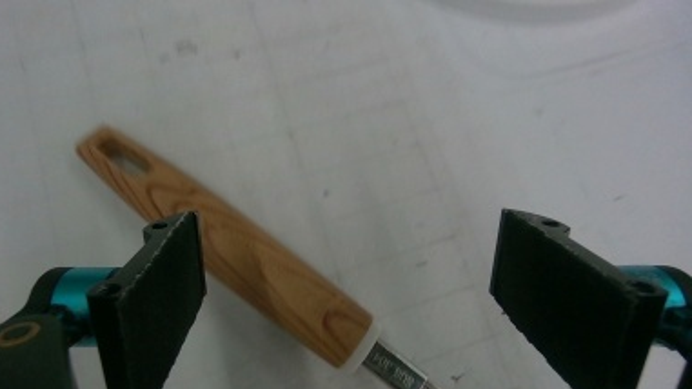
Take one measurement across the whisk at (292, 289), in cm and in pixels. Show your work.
Actual span ~ 2.0 cm
Endpoints: (270, 318), (309, 268)
Span in pixels = sqrt((309 - 270)**2 + (318 - 268)**2) = 63 px
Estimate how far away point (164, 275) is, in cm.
7.6
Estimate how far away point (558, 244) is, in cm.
7.8
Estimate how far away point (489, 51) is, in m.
0.165
